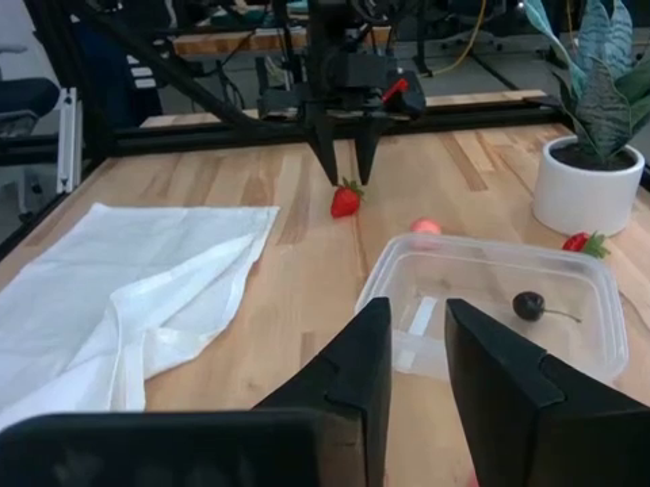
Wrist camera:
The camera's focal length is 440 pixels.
Query: if the hand moves 90 mm straight ahead, does it still fall short of the dark berry
Result: Yes.
Query: From where this photo was taken, how far away is the strawberry at (348,194)? (in mm)
Result: About 495 mm.
Query: does the tool need to go right to center on the strawberry at (348,194)
Result: No.
Query: Is the dark berry positioned to the left or right of the gripper in this frame?
Result: Right.
